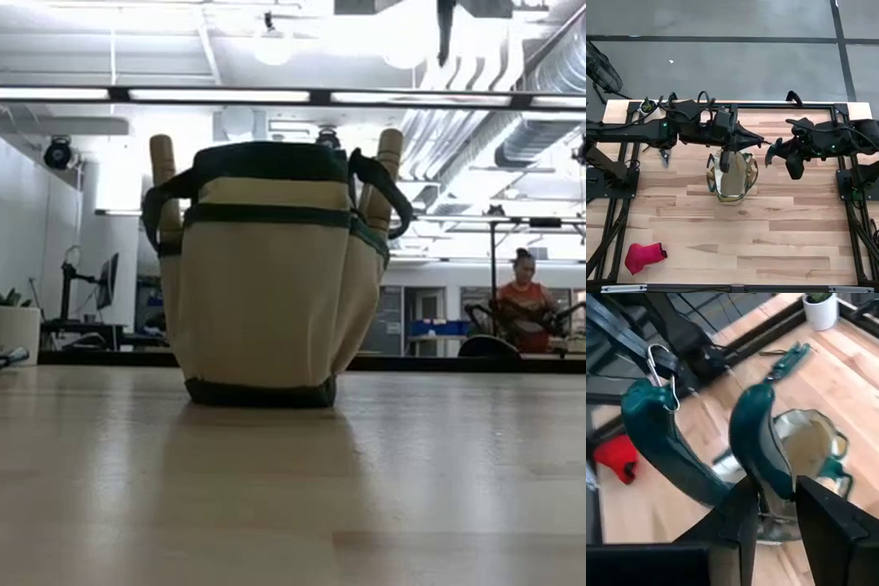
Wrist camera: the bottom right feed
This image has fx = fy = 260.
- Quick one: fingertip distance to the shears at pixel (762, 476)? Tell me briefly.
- The gap from the gripper tips to the shears at pixel (762, 476) is around 1.8 cm.
